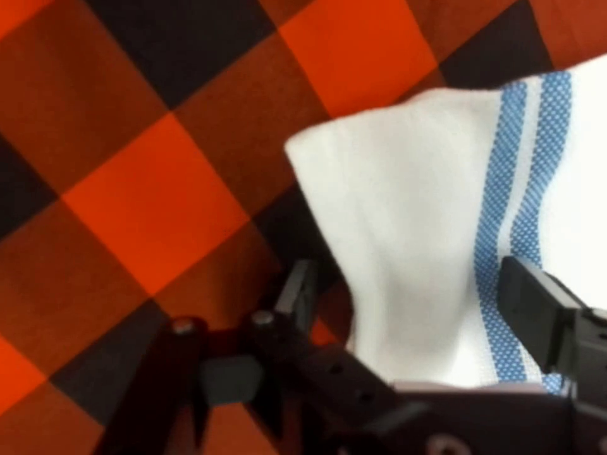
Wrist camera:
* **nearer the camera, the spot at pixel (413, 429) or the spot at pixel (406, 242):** The spot at pixel (413, 429).
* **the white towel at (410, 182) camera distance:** 147 mm.
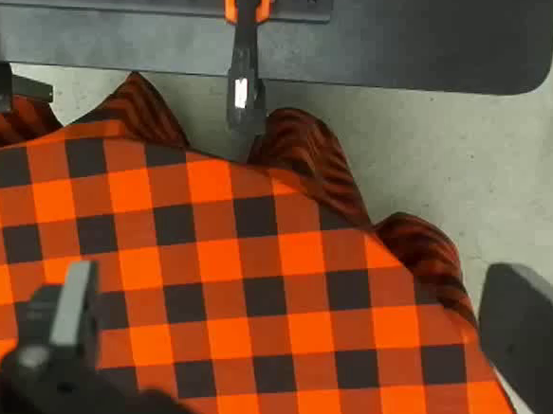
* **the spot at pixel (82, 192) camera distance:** 694 mm.
